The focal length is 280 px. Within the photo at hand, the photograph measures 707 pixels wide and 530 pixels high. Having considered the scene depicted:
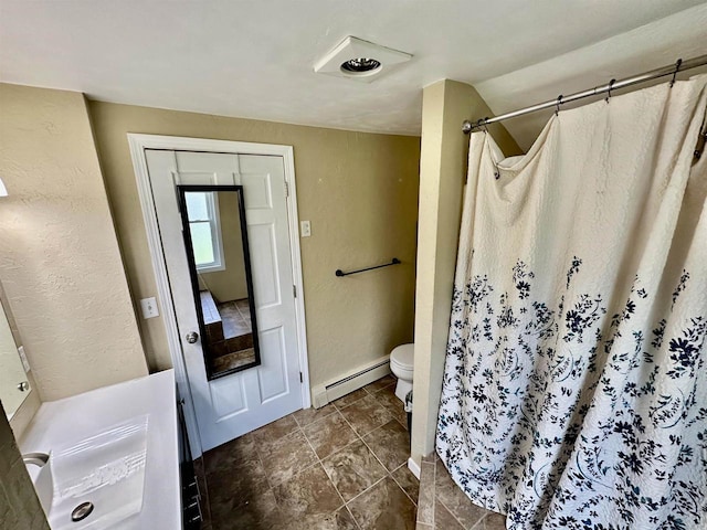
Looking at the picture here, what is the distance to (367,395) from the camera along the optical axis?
2443mm

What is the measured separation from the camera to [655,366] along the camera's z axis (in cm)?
88

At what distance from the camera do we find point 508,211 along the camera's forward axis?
1.18 meters

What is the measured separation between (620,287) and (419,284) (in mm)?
762

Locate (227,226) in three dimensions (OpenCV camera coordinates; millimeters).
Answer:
(-764, -230, 1710)

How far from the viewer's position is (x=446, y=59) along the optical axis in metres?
1.03

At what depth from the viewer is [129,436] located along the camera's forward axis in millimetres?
1167

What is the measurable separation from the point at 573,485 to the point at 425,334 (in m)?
0.76

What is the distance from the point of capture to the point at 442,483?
1491mm

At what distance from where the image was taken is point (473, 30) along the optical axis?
0.85 m

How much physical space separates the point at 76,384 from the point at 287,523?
1280mm

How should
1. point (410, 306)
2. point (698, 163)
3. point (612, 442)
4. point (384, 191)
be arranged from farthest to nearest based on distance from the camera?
point (410, 306)
point (384, 191)
point (612, 442)
point (698, 163)

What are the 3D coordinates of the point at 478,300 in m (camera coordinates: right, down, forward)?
(0.59, 0.17, 1.33)

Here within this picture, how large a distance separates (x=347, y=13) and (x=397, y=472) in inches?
88.0

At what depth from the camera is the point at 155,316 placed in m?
1.57

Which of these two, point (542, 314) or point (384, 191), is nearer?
point (542, 314)

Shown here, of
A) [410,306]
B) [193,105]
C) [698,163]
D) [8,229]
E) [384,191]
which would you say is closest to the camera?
[698,163]

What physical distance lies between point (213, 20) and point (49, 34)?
1.54 ft

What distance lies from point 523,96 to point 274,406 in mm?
2438

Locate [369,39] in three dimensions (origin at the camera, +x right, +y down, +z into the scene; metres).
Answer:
(0.05, -0.69, 0.87)

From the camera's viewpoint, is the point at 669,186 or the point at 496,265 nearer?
the point at 669,186

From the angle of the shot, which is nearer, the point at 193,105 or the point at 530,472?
the point at 530,472

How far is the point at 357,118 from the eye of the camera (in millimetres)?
1750
